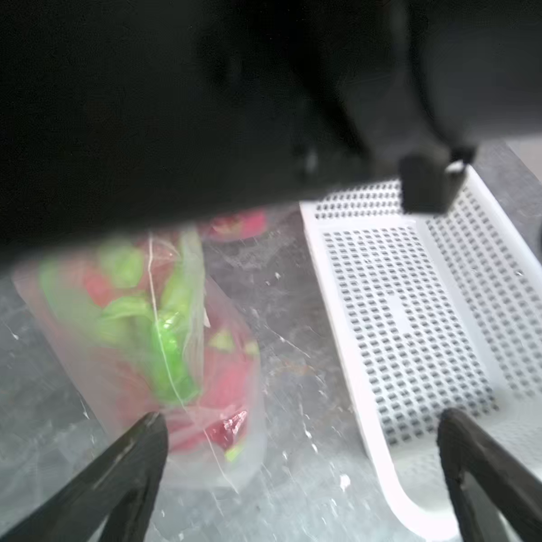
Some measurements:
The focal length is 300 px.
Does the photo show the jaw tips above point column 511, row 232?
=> No.
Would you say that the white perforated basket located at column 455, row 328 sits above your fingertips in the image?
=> Yes.
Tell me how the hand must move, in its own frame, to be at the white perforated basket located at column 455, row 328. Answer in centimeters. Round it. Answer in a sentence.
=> Go 21 centimetres to the right, 18 centimetres down and 26 centimetres forward.
